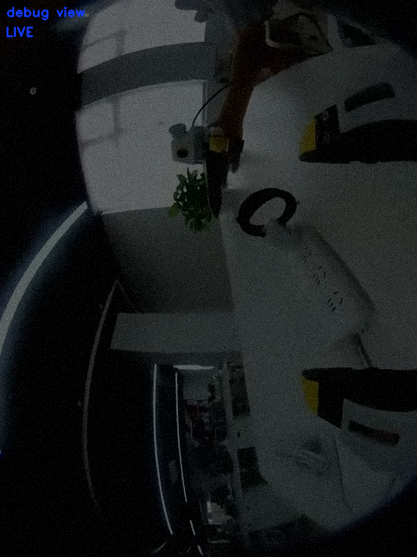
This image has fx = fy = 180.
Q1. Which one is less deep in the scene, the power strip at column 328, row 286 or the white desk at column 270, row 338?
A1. the power strip

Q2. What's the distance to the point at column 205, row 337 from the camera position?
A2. The point at column 205, row 337 sits about 2.78 meters away.

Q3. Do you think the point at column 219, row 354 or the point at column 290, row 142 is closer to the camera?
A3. The point at column 290, row 142 sits closer.

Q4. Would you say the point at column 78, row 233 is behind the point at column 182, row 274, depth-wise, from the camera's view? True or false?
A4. false

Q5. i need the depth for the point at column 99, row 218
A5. Close to 2.29 meters.

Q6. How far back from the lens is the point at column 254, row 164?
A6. The depth is 0.55 meters.

